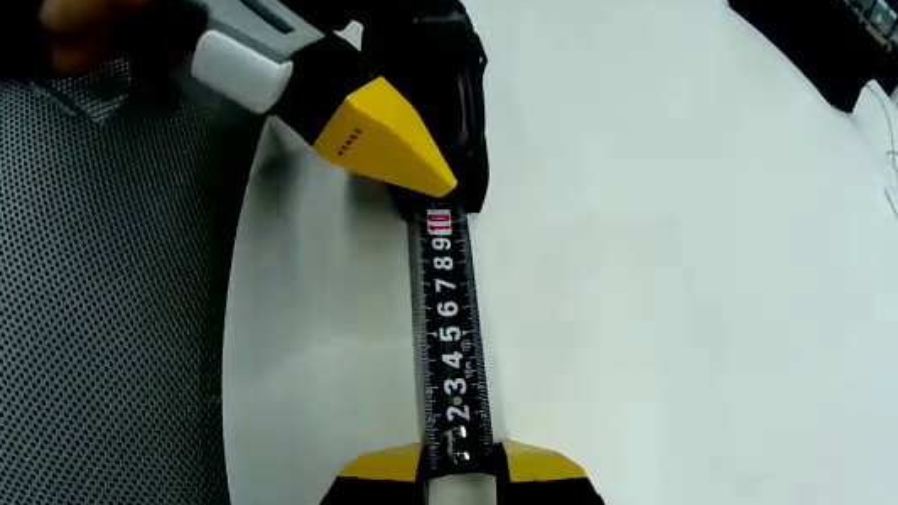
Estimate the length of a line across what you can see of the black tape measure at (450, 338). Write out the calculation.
Physical size ≈ 2.3 cm
Endpoints: (417, 342), (479, 335)
Size in the image = √((479 − 417)² + (342 − 335)²) = 62 px
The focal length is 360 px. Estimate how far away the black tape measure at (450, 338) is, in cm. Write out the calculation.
Depth = focal length × physical size / size in the image = 360 × 2.3 / 62 = 13.4 cm
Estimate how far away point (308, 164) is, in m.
0.19
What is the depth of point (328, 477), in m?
0.12
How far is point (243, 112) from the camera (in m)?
0.21
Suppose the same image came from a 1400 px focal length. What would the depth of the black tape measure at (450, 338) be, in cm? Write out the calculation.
Depth = focal length × physical size / size in the image = 1400 × 2.3 / 62 = 51.9 cm
